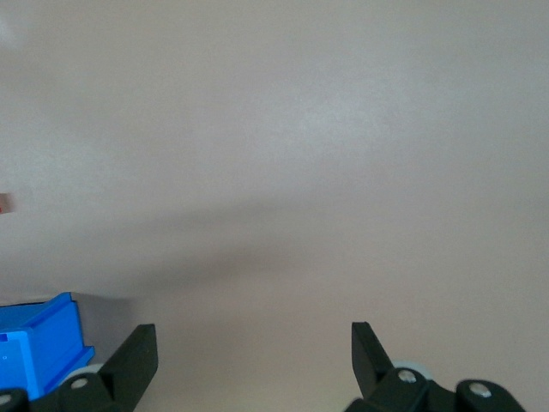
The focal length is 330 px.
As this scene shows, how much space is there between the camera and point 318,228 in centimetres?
62.2

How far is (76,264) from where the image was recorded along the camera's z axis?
0.641 m

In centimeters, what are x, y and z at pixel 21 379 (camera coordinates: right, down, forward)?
(-49.6, 33.5, 64.0)

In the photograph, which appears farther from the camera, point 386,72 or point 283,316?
point 283,316

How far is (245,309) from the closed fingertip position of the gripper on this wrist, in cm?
50.6

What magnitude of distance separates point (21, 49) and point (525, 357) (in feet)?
3.644

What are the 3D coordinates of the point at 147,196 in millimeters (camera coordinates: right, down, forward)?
(-242, -19, 619)

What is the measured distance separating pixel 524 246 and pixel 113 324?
809 mm

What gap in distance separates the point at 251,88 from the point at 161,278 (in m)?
0.395

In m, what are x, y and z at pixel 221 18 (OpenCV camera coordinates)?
(-0.095, -0.327, 0.571)

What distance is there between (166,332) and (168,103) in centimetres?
44.1

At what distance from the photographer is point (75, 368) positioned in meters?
0.603

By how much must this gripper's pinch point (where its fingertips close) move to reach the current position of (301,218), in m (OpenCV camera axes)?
(0.057, -0.039, 0.456)

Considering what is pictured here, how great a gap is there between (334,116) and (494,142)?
0.295 m

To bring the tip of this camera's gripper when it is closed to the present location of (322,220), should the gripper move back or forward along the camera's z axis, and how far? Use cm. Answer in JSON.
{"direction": "forward", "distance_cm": 45.6}

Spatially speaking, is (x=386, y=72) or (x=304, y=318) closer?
(x=386, y=72)

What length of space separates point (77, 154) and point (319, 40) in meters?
0.484

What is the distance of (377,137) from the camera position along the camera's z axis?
0.596m

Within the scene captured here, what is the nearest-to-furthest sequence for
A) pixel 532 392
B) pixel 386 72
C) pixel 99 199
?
1. pixel 386 72
2. pixel 99 199
3. pixel 532 392

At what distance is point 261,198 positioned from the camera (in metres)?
0.616

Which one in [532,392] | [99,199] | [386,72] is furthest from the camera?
[532,392]

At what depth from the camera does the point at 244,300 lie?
645 mm

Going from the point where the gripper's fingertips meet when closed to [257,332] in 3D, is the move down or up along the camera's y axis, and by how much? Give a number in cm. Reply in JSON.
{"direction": "down", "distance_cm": 18.7}

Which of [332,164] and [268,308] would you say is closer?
[332,164]

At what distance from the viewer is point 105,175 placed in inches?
24.19

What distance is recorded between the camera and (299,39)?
0.574m

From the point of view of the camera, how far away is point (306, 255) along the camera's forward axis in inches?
24.80
